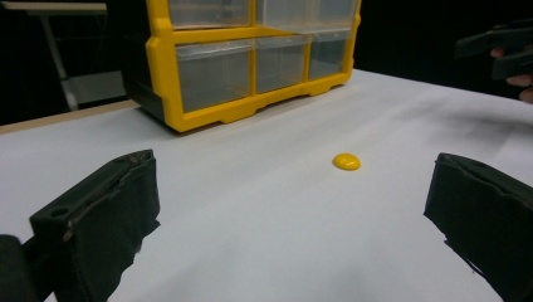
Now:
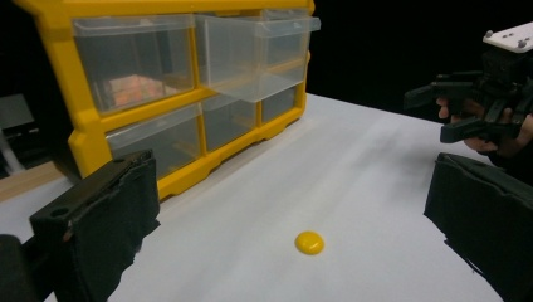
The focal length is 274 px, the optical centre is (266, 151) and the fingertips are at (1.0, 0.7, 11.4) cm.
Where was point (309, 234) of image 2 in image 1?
[348, 155]
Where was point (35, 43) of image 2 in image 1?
out of view
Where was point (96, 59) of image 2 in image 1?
out of view
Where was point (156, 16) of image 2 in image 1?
out of view
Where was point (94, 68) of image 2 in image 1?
out of view
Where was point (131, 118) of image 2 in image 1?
[197, 38]
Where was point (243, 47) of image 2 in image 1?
out of view
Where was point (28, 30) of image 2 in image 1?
out of view
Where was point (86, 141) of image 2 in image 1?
[159, 45]
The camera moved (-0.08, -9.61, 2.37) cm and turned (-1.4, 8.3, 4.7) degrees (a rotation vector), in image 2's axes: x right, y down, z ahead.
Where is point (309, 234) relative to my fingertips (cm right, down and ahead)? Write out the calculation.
Match in image 1: (348, 155)
Lens distortion: small
Without the rotation = (348, 155) rotated by (1.4, -8.3, -4.7) degrees = (306, 143)
Parallax in y = 143 - 234 = -91 px
Pixels from centre = 143 - 151 = -8 px
Depth = (focal length × move down - pixels from centre × move ahead) / parallax = (274 × (-9.61) - (-8) × 2.37) / (-91) = (-2633.14 - (-18.96)) / (-91) = -2614.18 / (-91) = 28.7 cm
Right of the camera = (x - centre x) × depth / focal length = (309 - 266) × 28.7 / 274 = 4.5 cm
Down from the camera = (y - centre y) × depth / focal length = (234 - 151) × 28.7 / 274 = 8.7 cm
From the fingertips = (right, down, depth) - fingertips = (4.5, 8.7, 28.7) - (1.0, 0.7, 11.4) = (3.5, 8.0, 17.3) cm
Would the fingertips close on that exact spot? no
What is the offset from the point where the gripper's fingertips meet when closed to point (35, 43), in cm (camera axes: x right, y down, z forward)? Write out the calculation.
Match in image 1: out of view, so can't triangulate
Estimated depth ≈ 21.9 cm
Right of the camera ≈ -18.7 cm
Down from the camera ≈ -8.7 cm
From the fingertips = (right, down, depth) - fingertips = (-18.7, -8.7, 21.9) - (1.0, 0.7, 11.4) = (-19.7, -9.4, 10.5) cm
Would the fingertips close on that exact spot? no
